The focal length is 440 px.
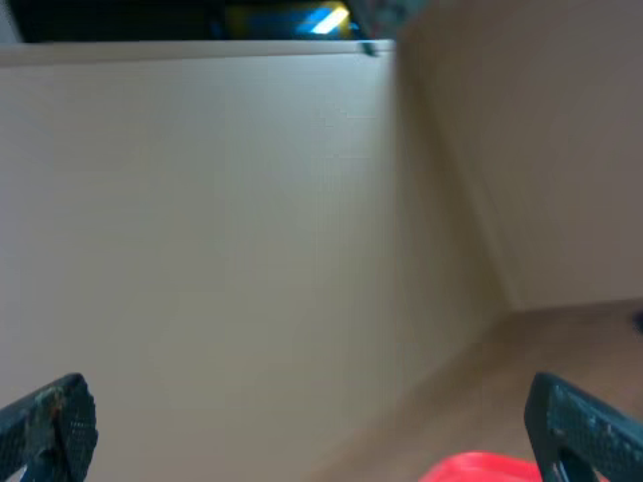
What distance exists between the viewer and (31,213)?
21.93 inches

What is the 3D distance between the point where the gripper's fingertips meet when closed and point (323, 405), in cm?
69.5

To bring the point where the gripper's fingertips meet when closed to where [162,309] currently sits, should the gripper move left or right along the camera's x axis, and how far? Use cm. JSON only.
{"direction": "left", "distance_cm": 22.9}

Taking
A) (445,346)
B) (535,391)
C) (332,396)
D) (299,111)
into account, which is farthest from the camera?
(445,346)

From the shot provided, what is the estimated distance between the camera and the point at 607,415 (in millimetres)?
73

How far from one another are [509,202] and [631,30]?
0.38 meters

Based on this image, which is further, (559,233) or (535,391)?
(559,233)

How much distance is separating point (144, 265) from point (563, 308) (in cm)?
88.6

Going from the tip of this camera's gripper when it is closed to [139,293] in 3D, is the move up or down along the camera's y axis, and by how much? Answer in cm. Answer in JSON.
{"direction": "down", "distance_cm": 4.2}

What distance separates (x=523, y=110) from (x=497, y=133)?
0.07 metres

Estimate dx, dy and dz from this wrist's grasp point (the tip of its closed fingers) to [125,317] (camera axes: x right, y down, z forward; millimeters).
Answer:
(-271, 73, 502)

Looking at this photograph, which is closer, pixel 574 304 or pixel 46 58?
pixel 46 58

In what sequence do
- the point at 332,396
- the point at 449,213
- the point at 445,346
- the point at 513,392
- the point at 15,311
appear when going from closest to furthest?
1. the point at 15,311
2. the point at 513,392
3. the point at 332,396
4. the point at 445,346
5. the point at 449,213

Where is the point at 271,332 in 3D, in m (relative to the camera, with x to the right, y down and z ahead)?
(-0.083, 0.151, 0.713)

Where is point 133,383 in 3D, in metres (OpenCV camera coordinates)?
(-0.259, 0.196, 0.589)

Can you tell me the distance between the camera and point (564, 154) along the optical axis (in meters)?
0.87

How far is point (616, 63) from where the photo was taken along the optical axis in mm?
765

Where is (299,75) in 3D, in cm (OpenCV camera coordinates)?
(-4.3, -31.8, 83.4)

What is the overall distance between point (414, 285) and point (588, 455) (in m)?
0.84

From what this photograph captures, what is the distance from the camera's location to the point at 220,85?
73.9 centimetres

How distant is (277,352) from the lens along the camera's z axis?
71.3cm

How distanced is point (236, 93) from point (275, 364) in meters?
0.47

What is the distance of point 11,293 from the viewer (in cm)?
53.1

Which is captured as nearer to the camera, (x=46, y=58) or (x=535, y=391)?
(x=535, y=391)

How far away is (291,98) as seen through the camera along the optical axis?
0.81 meters

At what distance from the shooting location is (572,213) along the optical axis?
897 mm

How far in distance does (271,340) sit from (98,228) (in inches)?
12.32
